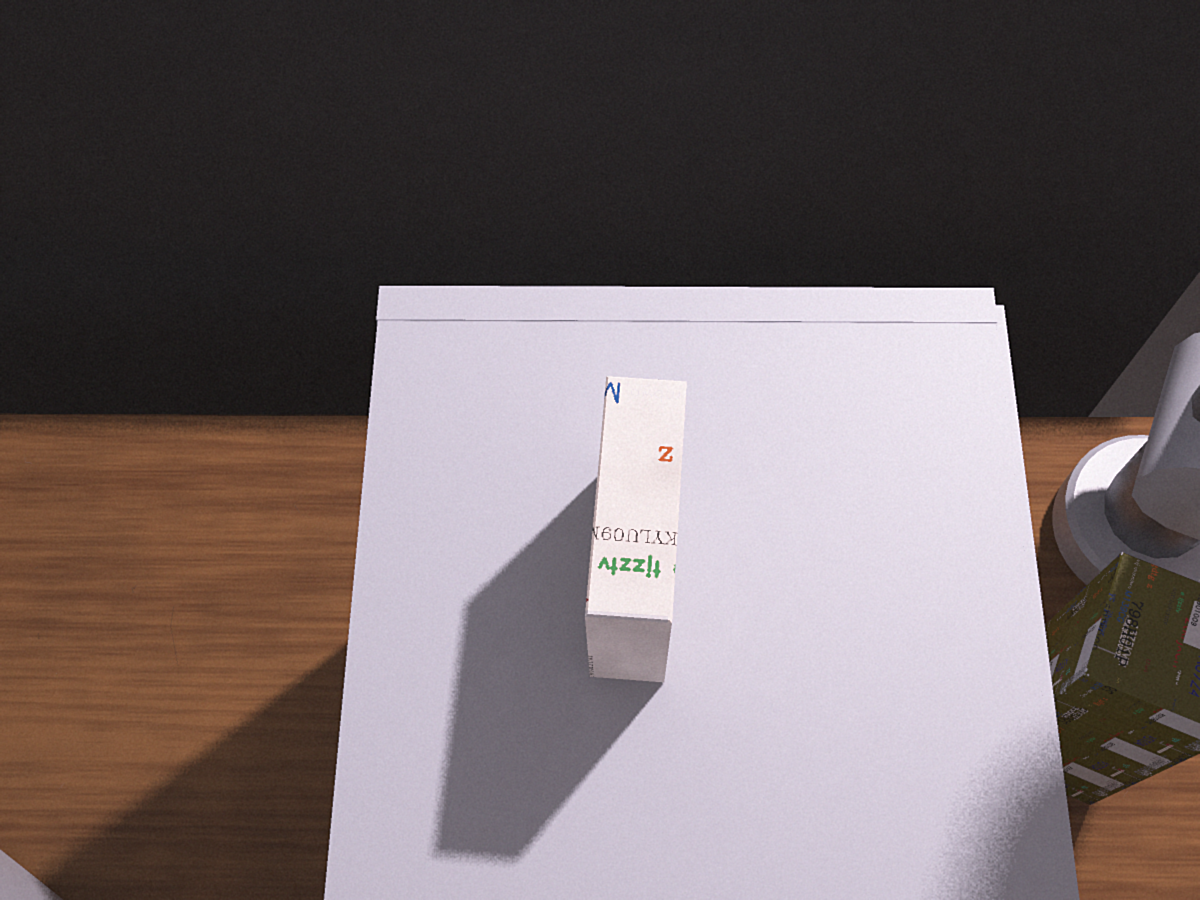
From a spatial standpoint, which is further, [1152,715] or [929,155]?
[929,155]

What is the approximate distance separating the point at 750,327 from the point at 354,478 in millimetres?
410

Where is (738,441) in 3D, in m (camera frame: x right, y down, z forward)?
(0.054, -0.003, 0.510)

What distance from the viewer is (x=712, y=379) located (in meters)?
0.521

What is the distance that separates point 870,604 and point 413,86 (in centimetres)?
43.5

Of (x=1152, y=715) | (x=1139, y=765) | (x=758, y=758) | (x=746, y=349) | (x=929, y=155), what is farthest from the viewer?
(x=929, y=155)

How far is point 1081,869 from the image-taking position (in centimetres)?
76.2

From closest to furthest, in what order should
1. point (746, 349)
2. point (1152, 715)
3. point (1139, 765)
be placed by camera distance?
point (746, 349)
point (1152, 715)
point (1139, 765)

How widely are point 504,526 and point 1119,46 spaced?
0.465 metres

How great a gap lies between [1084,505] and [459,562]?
1.576ft

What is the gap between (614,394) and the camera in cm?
43.3

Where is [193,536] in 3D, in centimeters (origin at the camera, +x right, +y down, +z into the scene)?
(-26.5, 5.6, 85.3)

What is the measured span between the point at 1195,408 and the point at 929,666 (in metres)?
0.304

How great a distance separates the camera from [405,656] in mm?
478

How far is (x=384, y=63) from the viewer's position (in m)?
0.739

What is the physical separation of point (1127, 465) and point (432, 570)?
487mm

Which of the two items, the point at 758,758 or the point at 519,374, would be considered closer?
the point at 758,758

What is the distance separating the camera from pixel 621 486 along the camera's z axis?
0.420 m

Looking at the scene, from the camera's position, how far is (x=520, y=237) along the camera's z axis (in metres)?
0.901

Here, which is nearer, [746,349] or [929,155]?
[746,349]

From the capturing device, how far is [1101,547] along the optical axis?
0.805 meters

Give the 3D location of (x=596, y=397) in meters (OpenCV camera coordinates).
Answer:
(-0.001, -0.021, 0.519)

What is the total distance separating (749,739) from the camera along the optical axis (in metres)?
0.464
